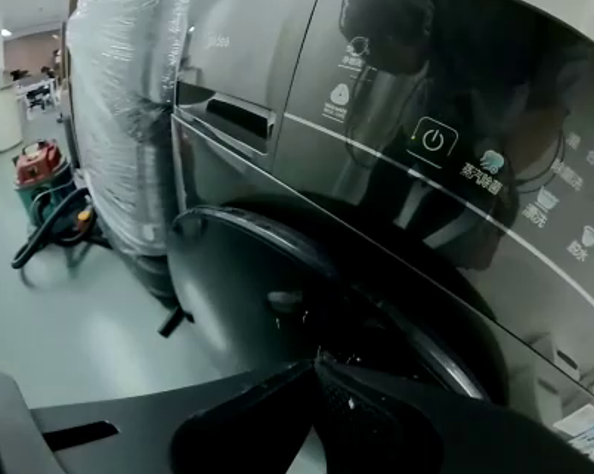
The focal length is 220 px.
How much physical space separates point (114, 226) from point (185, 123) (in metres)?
0.645

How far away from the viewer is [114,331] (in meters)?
0.625

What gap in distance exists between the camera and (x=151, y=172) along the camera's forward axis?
496 millimetres

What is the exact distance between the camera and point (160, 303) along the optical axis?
29.60 inches

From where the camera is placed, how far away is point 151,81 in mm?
397

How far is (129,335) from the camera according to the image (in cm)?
63.0

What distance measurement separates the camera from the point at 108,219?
651 millimetres

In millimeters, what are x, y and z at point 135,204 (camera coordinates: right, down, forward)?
(-438, -93, 537)

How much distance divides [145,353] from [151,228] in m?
0.414

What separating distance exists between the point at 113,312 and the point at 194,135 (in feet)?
2.685

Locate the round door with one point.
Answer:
(275,254)

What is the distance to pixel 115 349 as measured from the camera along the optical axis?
583 millimetres

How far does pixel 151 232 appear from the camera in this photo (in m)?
0.582

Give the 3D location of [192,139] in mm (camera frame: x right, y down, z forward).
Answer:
(-119, -112, 235)

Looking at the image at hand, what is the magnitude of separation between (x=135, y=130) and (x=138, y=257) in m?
0.408
